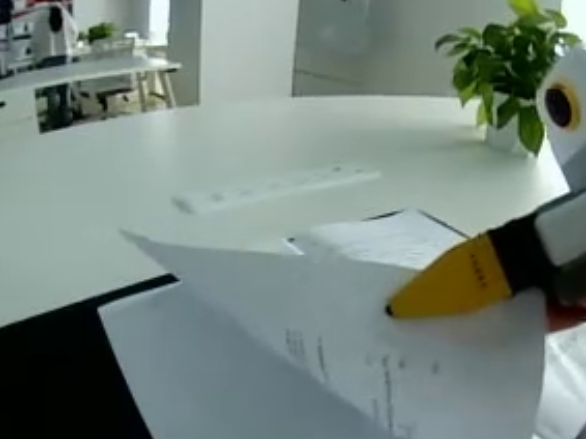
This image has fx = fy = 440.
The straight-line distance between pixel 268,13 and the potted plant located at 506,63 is 239 cm.
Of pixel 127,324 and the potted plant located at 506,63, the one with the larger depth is the potted plant located at 506,63.
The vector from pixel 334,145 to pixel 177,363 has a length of 56 cm.
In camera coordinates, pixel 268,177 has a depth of 60 cm.
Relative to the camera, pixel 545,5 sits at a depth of 206 cm.
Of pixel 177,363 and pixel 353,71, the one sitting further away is pixel 353,71.
